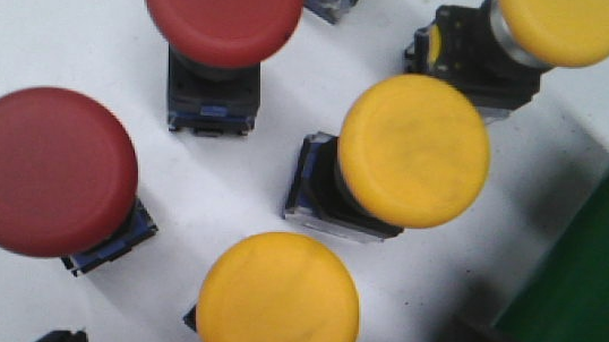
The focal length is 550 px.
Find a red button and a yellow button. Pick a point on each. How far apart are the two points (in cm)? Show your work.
Red button: pixel (46, 176), depth ≈ 12.1 cm
Yellow button: pixel (279, 318), depth ≈ 12.7 cm
Gap across the image ≈ 6.0 cm
Depth gap = 12.7 - 12.1 = 0.6 cm
Total distance = √(gap across the image² + depth gap²) = √(6.0² + 0.6²) = 6.0 cm
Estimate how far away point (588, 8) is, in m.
0.15
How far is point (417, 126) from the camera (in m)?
0.14
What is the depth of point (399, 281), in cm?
21.0
